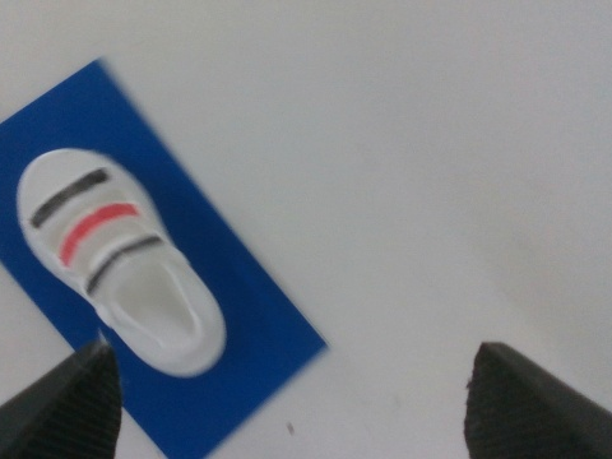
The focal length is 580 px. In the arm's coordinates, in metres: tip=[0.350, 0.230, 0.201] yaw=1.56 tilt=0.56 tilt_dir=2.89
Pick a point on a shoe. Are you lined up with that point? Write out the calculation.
Shoe: pixel (94, 235)
Going straight down, the gripper lands at: (224, 353)
Error right in the picture ≈ -0.064 m
Error up in the picture ≈ 0.053 m
Picture right, in the arm's axes = (cos(yaw), sin(yaw)) = (cos(1.56), sin(1.56)) = (0.011, 1.000)
Picture up, in the arm's axes = (-sin(yaw), cos(yaw)) = (-1.000, 0.011)
Move = error right × picture right + error up × picture up = -0.064 × (0.011, 1.000) + 0.053 × (-1.000, 0.011) = (-0.054, -0.063) m
New position = tip + move = (0.350, 0.230) + (-0.054, -0.063) = (0.296, 0.167) m
Distance to move = √((-0.054)² + (-0.063)²) = 0.083 m
Lined up (within 0.02 m)? 0.083 ≥ 0.02, so no
